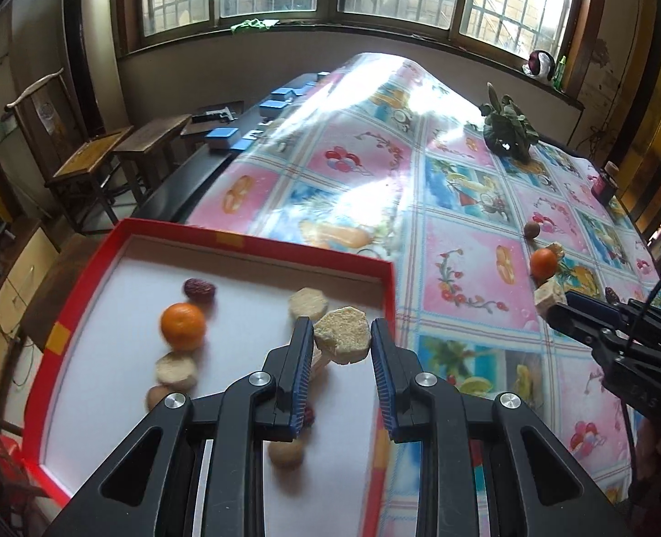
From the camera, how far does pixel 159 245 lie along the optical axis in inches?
9.30

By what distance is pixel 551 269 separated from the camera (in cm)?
23.3

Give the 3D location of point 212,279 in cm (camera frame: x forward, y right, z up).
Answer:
(22.1, -9.8, -0.9)

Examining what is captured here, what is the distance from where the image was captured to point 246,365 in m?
0.18

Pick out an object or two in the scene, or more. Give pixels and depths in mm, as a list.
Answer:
- red date (198, 289): 195 mm
- pale crumbly round slice (344, 334): 114 mm
- red tray (160, 230): 227 mm

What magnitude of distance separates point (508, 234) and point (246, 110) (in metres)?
1.45

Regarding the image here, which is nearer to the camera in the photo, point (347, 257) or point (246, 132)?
point (347, 257)

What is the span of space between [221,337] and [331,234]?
0.14 metres

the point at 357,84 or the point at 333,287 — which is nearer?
the point at 333,287

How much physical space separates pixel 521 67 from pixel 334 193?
1.45m

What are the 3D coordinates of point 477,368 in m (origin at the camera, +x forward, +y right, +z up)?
(0.194, 0.117, -0.082)

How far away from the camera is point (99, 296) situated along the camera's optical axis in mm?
195

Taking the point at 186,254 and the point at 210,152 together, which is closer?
the point at 186,254

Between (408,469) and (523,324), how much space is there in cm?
16.9

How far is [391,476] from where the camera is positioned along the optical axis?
14.5cm

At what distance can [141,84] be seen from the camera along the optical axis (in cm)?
116.1

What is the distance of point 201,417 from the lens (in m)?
0.07

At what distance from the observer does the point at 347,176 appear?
328 mm
